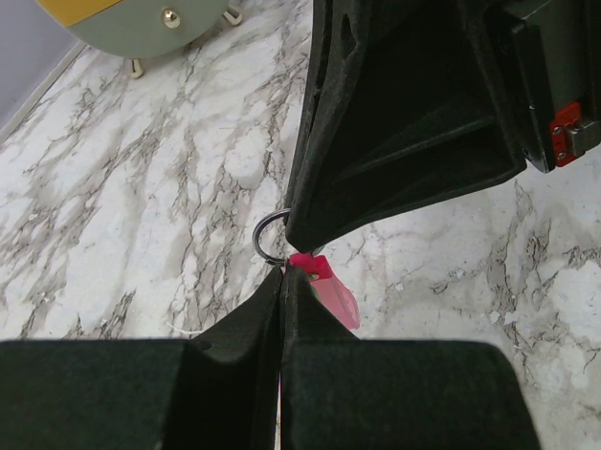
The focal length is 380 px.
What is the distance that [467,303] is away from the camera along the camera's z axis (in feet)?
0.875

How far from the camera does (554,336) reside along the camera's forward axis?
0.797 ft

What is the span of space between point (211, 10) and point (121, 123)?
0.597 ft

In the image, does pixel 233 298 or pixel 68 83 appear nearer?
pixel 233 298

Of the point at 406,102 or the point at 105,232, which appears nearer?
the point at 406,102

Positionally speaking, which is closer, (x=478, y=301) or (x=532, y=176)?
(x=478, y=301)

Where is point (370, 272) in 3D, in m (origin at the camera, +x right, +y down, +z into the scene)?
(0.055, 0.038, 0.295)

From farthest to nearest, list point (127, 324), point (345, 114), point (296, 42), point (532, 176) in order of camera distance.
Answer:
point (296, 42)
point (127, 324)
point (532, 176)
point (345, 114)

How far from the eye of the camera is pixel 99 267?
0.362 m

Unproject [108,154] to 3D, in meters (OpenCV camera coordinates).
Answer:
(-0.227, -0.084, 0.444)

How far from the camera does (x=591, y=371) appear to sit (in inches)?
9.01

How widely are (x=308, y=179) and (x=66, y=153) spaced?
460 mm

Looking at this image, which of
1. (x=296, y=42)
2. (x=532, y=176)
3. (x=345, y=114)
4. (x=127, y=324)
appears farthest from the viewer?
(x=296, y=42)

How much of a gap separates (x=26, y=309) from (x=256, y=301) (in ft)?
1.190

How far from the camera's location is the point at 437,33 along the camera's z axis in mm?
93

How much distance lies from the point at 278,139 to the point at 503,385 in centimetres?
37.7

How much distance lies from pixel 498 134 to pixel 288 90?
35.3 cm

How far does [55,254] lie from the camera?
38.5cm

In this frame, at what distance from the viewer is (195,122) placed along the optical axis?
0.435 meters

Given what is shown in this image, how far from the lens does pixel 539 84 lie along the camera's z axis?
82 mm

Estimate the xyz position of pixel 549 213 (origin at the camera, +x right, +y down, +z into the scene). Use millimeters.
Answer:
(192, -9, 285)

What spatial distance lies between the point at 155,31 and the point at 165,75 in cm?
5.5

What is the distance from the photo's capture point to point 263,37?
487mm
